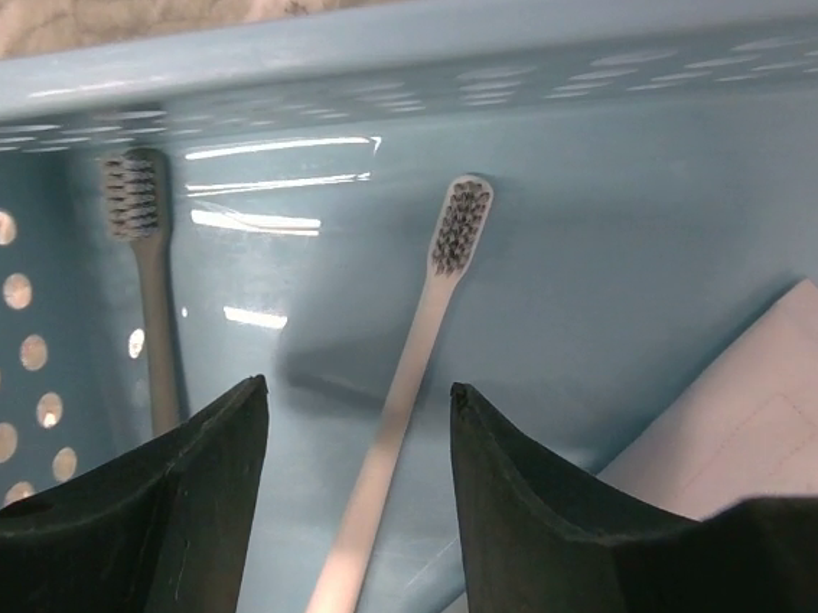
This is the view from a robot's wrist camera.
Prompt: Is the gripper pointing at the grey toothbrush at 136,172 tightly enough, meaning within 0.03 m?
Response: no

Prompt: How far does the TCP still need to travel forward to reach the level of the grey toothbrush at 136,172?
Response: 34 mm

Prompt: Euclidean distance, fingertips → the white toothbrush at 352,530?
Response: 46 mm

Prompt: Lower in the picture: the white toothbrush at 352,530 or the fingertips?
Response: the white toothbrush at 352,530

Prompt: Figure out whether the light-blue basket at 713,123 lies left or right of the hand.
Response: right

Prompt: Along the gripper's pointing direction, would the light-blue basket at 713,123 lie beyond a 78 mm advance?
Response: no

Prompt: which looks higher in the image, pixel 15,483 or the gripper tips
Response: the gripper tips

